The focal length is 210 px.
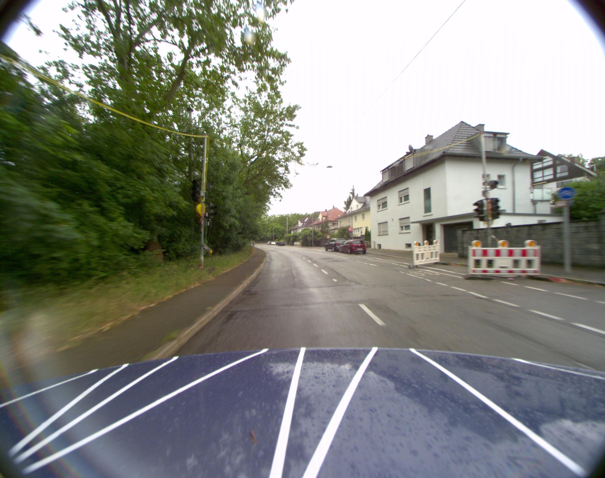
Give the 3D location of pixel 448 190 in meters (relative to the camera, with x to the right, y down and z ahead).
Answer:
(11.21, -3.92, 16.47)

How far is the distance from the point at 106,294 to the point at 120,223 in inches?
81.5

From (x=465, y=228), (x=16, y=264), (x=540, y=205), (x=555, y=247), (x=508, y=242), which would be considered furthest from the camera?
(x=540, y=205)

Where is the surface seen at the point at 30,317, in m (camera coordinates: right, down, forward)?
(-4.44, 1.23, 3.46)

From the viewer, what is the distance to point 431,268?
10731 millimetres

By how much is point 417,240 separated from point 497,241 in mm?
10513

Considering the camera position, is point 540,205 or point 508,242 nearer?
point 508,242

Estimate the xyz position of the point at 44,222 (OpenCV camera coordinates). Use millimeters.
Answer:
(-3769, -271, 3087)

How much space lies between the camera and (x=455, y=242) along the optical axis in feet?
50.1

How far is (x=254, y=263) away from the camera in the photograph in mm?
14773

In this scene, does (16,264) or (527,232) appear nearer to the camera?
(16,264)

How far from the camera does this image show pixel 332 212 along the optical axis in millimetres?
68714

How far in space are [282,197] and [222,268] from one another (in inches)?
567

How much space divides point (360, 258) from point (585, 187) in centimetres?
1437

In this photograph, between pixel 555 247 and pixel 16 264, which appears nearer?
pixel 16 264

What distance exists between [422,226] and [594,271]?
1207 cm

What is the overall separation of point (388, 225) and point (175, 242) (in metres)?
21.8

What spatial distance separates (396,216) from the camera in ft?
75.0

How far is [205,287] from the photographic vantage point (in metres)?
7.41

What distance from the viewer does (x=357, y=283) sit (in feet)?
25.3

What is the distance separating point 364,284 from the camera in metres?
7.64

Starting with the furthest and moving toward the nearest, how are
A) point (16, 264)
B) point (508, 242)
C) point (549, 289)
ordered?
point (508, 242) > point (549, 289) > point (16, 264)

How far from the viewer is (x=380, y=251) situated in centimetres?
2362
